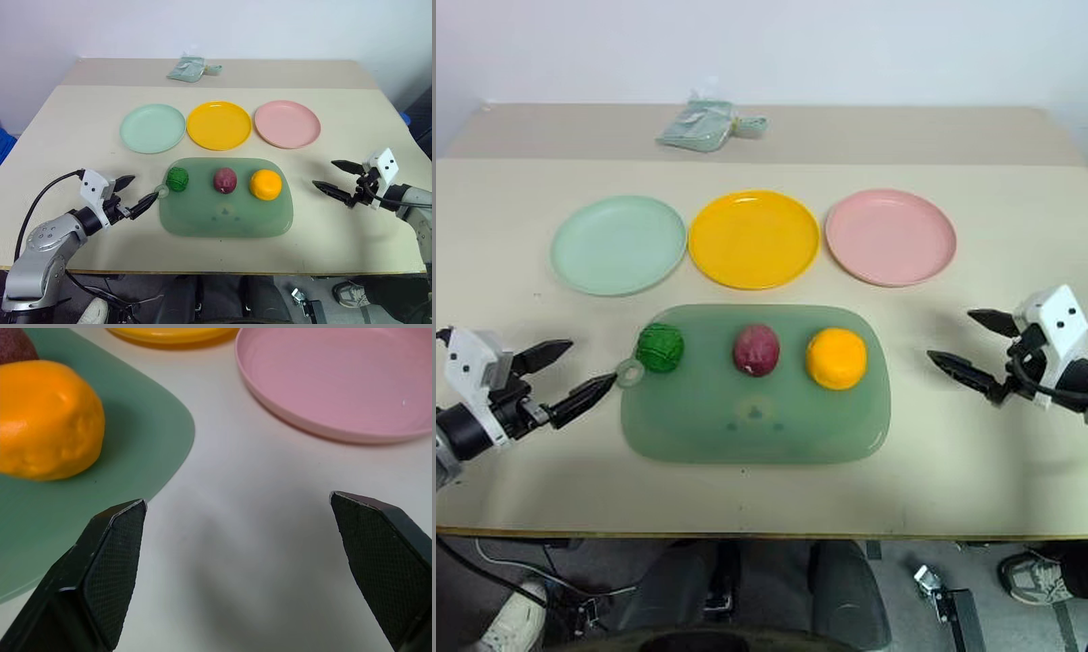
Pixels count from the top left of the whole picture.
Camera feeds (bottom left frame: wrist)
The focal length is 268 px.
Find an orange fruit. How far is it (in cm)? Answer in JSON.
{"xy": [46, 419], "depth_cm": 13.3}
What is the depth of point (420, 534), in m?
0.065
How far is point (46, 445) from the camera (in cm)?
13.5
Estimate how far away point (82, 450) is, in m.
0.151
